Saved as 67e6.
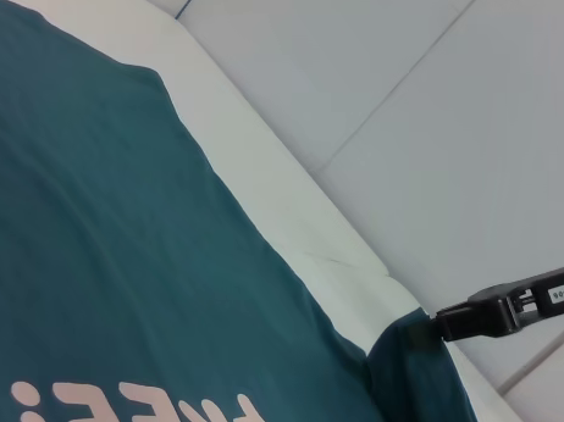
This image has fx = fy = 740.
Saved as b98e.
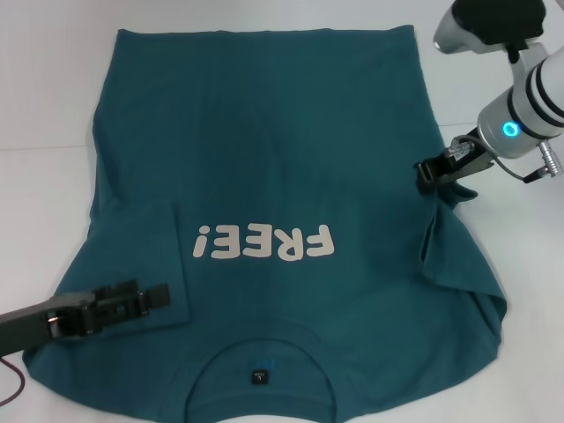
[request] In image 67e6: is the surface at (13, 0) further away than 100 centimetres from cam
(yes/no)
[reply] no
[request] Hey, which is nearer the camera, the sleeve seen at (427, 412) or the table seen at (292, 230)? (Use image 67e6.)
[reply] the sleeve
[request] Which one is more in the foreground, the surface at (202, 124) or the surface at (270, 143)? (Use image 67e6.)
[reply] the surface at (202, 124)
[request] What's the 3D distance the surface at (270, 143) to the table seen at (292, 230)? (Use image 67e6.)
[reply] 25.0 centimetres
